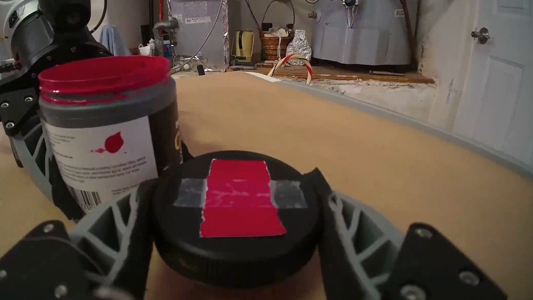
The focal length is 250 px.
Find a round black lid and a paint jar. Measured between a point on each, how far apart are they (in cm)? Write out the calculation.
Round black lid: at (273, 201), depth ≈ 9.3 cm
Paint jar: at (108, 110), depth ≈ 9.8 cm
Gap in the image plane ≈ 7.5 cm
Depth gap = 9.8 − 9.3 = 0.5 cm
Distance = √(gap in the image plane² + depth gap²) = √(7.5² + 0.5²) = 7.5 cm
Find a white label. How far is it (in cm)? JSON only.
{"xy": [101, 161], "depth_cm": 10.4}
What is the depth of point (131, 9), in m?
1.503
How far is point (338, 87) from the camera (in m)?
1.245
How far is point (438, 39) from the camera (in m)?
1.163
